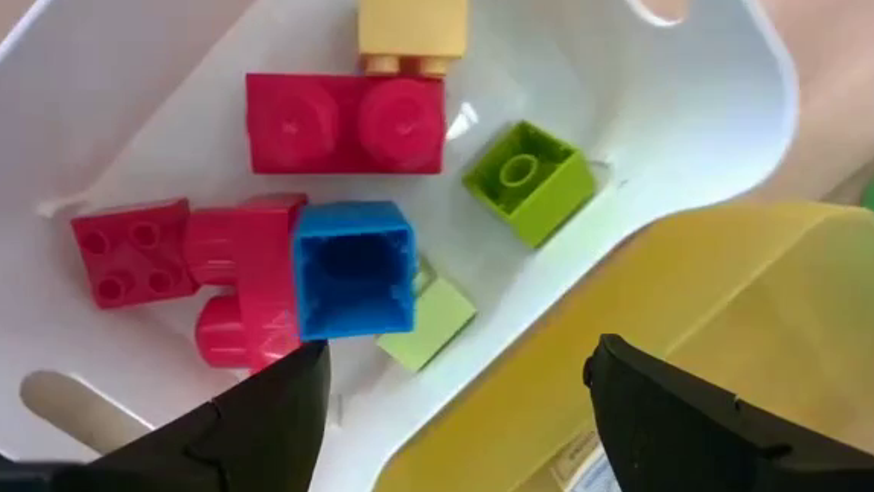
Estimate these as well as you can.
How far apart are the jaw tips and the blue block at (357, 270) in millimetres?
Answer: 58
Is moving up or moving down in the wrist cam view what aims the gripper at the white bin at (716, 98)?
Answer: up
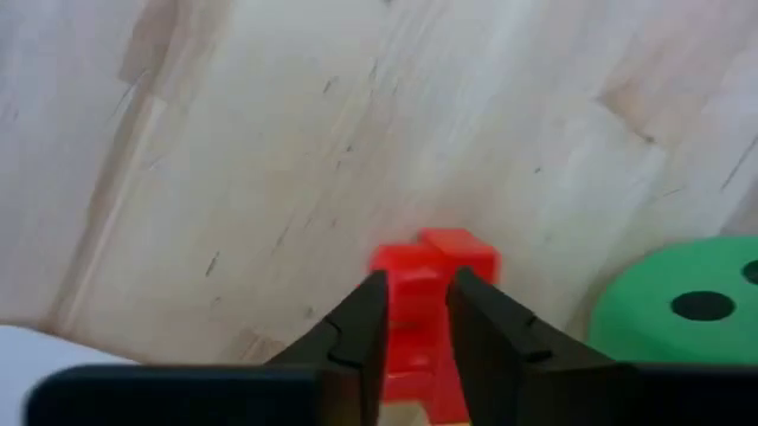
How far apart are the jaw tips and the small red block at (429, 270) in millimetres?
Answer: 7
